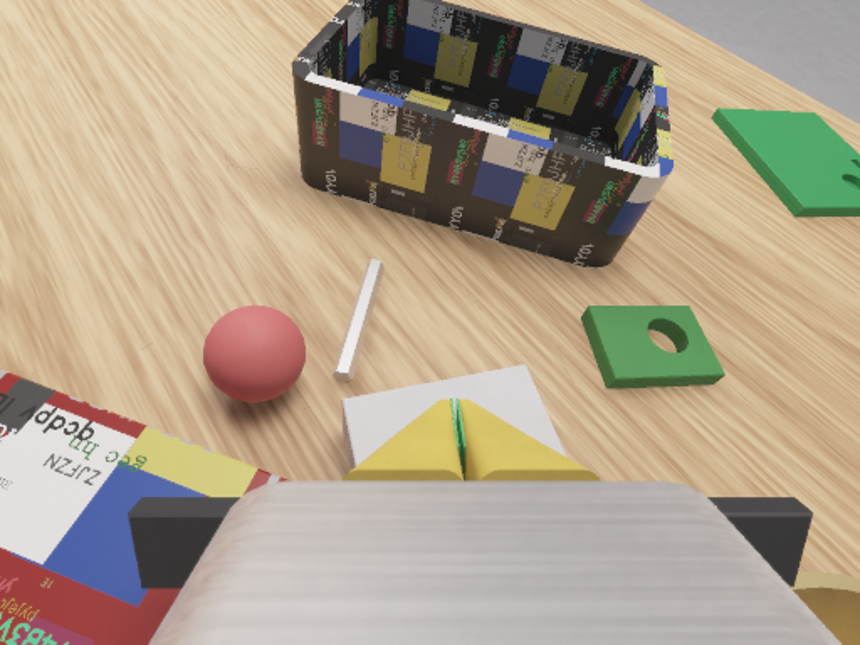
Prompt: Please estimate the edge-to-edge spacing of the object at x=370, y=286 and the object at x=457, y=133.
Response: about 4.7 cm

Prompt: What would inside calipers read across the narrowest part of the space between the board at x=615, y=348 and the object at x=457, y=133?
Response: about 3.5 cm

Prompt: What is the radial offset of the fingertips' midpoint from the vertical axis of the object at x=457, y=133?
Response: about 21.4 cm

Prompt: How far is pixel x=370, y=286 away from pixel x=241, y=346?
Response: about 8.0 cm

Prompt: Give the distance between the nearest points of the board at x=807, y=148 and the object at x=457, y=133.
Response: about 11.7 cm

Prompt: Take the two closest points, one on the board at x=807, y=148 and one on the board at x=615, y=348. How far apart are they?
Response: about 15.9 cm

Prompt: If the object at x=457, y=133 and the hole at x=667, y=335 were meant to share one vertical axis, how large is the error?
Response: about 16.7 cm

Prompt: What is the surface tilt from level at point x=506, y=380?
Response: about 0 deg

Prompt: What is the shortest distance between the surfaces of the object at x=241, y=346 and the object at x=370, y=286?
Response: about 1.4 cm

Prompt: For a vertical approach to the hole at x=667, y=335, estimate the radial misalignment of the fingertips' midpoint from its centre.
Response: about 14.4 cm

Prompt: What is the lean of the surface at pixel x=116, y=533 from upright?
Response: about 90 deg

